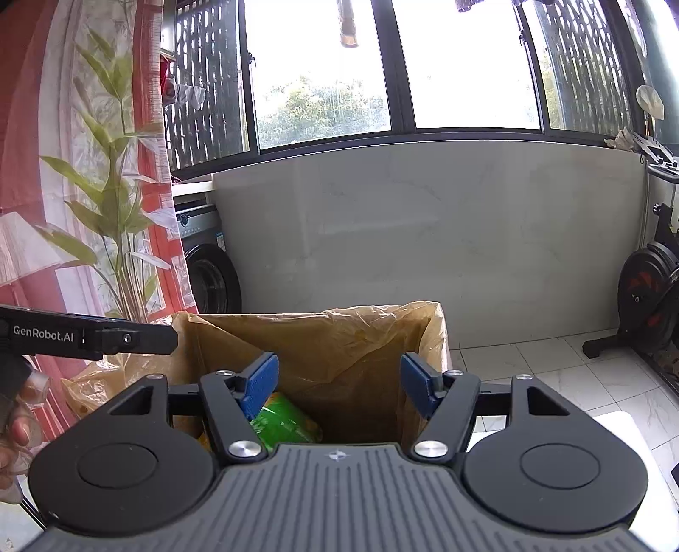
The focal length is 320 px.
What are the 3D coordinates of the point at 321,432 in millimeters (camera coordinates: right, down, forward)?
(-18, 167, 322)

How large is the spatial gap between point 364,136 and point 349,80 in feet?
0.985

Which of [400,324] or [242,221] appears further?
[242,221]

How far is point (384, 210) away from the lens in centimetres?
132.3

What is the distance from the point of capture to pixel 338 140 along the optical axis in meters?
1.374

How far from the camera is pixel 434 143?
120.1cm

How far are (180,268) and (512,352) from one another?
1.432 meters

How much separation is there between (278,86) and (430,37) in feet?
2.598

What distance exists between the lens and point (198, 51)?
1366 millimetres

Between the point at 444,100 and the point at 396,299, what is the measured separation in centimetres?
97.5

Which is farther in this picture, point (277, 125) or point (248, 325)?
point (277, 125)

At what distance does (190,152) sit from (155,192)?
1.093 m

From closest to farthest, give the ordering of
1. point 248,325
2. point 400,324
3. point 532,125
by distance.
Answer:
point 400,324 → point 248,325 → point 532,125

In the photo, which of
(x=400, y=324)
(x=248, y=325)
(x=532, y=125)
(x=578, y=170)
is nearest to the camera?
(x=400, y=324)

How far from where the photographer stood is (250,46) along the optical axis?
1262 mm

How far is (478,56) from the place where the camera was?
114.0 centimetres

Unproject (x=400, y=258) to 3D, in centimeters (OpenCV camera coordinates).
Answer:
(27.6, -10.0, 138.2)

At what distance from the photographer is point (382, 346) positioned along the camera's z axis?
286 millimetres

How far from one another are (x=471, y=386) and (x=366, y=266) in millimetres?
1340

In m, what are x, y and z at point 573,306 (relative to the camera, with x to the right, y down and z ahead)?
(1.211, 0.130, 1.297)

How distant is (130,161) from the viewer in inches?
23.25

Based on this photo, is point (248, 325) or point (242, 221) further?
point (242, 221)

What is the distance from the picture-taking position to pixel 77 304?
471 mm
